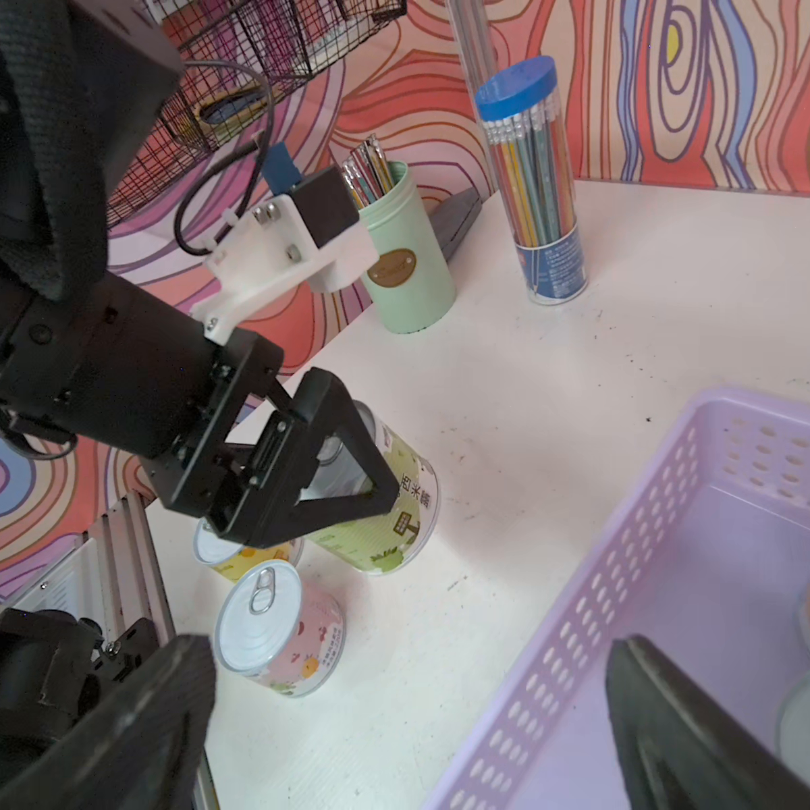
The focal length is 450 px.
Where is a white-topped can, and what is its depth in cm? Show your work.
Location: (279, 628)
Endpoints: (225, 601), (340, 654)
Apparent size = √((340 − 225)² + (654 − 601)²) = 127 px
Actual size ≈ 9.4 cm
Distance from the camera = focal length × actual size ÷ apparent size = 450 × 9.4 ÷ 127 = 33.3 cm
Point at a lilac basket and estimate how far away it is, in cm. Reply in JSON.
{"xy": [693, 575], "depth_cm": 28.9}
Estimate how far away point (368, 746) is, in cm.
30.2
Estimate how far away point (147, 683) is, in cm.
7.7
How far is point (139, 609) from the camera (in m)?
0.461
